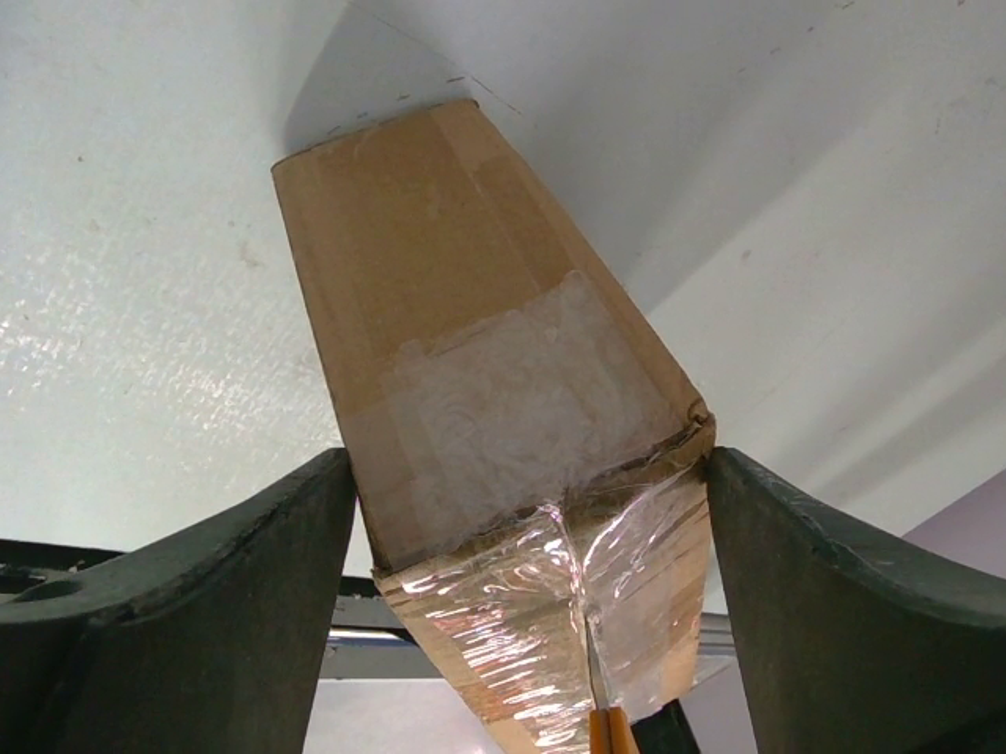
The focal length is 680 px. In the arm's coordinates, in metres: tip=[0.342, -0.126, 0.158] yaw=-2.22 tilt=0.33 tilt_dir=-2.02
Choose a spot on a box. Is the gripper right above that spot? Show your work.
Box: at (525, 423)
Going straight down, the gripper lands at: (531, 459)
Offset right in the image: about -0.002 m
Offset up in the image: about 0.016 m
Image right, in the arm's axes = (cos(yaw), sin(yaw)) = (cos(-2.22), sin(-2.22)) = (-0.605, -0.797)
Image up, in the arm's axes = (-sin(yaw), cos(yaw)) = (0.797, -0.605)
Move = offset right * image right + offset up * image up = -0.002 * (-0.605, -0.797) + 0.016 * (0.797, -0.605) = (0.014, -0.008) m
Target = tip + move = (0.342, -0.126) + (0.014, -0.008) = (0.356, -0.134) m
Distance to move = sqrt(0.014^2 + (-0.008)^2) = 0.016 m
Lined up (within 0.02 m)? 0.016 < 0.02, so yes
